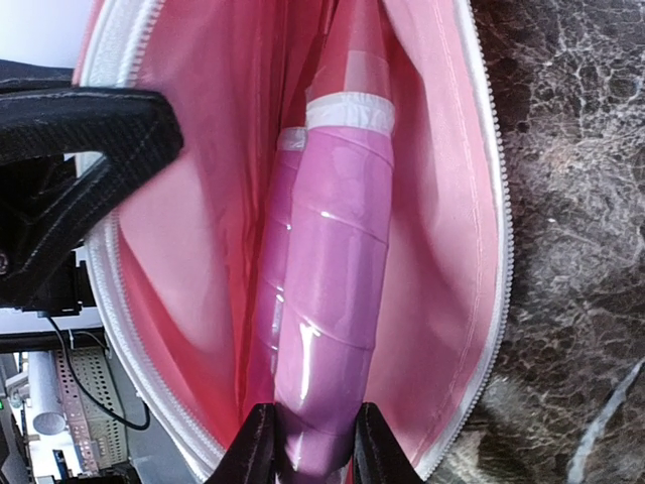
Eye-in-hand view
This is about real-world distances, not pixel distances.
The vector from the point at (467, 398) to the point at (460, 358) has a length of 0.015 meters.
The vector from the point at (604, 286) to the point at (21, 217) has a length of 0.163 meters.
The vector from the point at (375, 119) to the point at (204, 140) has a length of 0.041 meters.
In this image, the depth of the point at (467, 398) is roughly 0.090 meters.
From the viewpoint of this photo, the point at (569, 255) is 0.075 meters away.
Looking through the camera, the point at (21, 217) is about 0.076 meters away.
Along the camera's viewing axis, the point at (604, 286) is 0.067 meters out.
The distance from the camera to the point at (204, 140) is 0.076 meters.
